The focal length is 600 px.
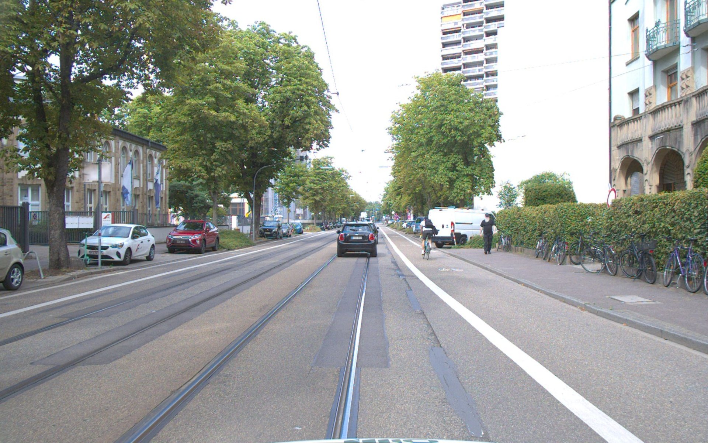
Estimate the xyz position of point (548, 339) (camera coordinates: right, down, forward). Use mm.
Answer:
(2476, 1519, 7836)

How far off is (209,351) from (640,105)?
26.3 metres

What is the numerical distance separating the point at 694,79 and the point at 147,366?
2267cm

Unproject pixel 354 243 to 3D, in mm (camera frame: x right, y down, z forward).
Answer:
(-226, 998, 24461)

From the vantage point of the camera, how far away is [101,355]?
6.95 metres

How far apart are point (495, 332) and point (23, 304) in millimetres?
9293

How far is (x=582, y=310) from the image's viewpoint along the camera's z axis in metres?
10.4

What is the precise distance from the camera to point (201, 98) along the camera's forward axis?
34721 millimetres

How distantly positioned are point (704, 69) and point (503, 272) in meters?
11.6

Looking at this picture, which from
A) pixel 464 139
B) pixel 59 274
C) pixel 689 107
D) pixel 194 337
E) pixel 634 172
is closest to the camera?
pixel 194 337

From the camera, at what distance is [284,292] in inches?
509

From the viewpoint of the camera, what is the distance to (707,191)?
1153 centimetres

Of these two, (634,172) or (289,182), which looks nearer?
(634,172)

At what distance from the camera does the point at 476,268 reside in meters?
20.0

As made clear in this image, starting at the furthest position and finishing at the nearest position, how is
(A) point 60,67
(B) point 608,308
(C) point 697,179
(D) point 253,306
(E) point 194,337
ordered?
1. (A) point 60,67
2. (C) point 697,179
3. (D) point 253,306
4. (B) point 608,308
5. (E) point 194,337

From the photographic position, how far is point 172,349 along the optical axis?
24.0 feet

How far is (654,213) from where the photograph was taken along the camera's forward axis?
1353cm

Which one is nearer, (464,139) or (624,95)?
(624,95)

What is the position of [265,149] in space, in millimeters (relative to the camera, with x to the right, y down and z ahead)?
(-7543, -5209, 47756)

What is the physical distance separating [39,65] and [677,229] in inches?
652

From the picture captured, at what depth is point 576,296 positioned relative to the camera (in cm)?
1157

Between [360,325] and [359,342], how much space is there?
130 cm
